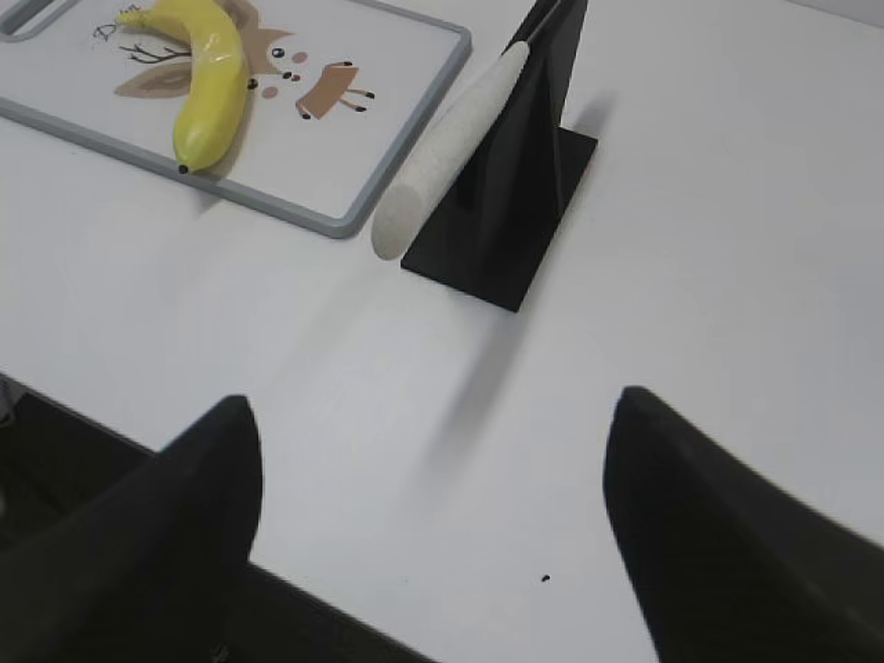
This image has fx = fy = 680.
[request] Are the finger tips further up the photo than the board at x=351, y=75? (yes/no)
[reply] No
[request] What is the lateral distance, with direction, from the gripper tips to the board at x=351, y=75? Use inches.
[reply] Left: 2.2in
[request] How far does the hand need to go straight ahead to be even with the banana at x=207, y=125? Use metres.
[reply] 0.342m
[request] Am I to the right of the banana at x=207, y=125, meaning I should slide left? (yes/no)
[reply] Yes
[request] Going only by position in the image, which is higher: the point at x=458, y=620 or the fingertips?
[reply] The fingertips
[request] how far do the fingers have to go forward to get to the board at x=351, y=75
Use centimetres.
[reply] 42.5cm
